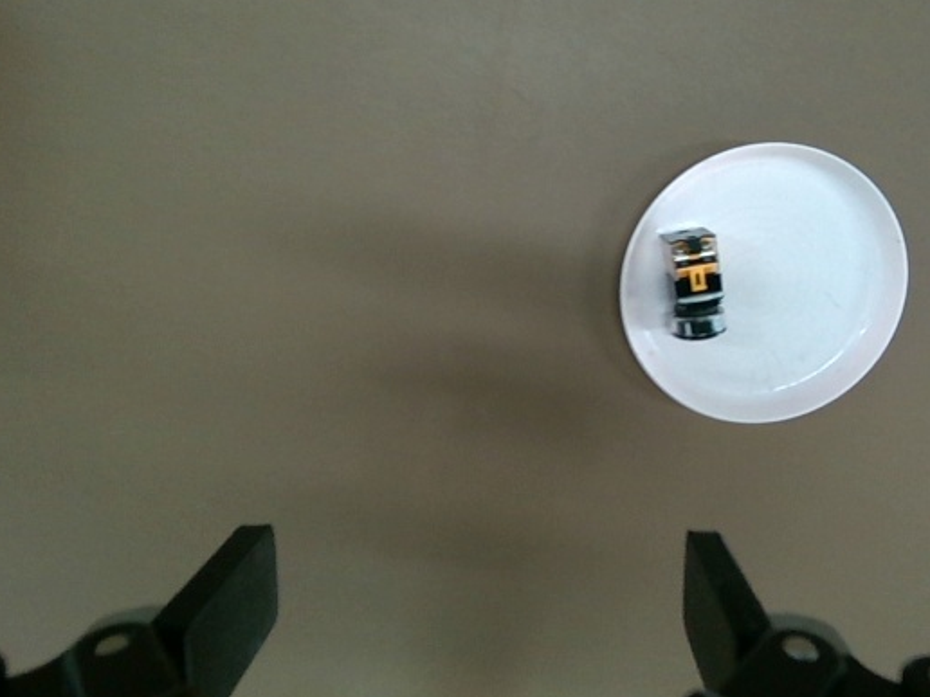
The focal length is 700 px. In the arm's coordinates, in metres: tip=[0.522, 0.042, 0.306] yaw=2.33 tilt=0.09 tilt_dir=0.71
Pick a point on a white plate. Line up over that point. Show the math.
White plate: at (810, 242)
Where the gripper would land: (513, 290)
Offset right in the image: about 0.194 m
Offset up in the image: about 0.031 m
Image right, in the arm's axes = (cos(yaw), sin(yaw)) = (cos(2.33), sin(2.33)) = (-0.688, 0.725)
Image up, in the arm's axes = (-sin(yaw), cos(yaw)) = (-0.725, -0.688)
Move = offset right * image right + offset up * image up = 0.194 * (-0.688, 0.725) + 0.031 * (-0.725, -0.688) = (-0.156, 0.119) m
Target = tip + move = (0.522, 0.042) + (-0.156, 0.119) = (0.366, 0.161) m
Length of the move = sqrt((-0.156)^2 + 0.119^2) = 0.196 m
Already lined up (within 0.02 m)? 0.196 >= 0.02, so no
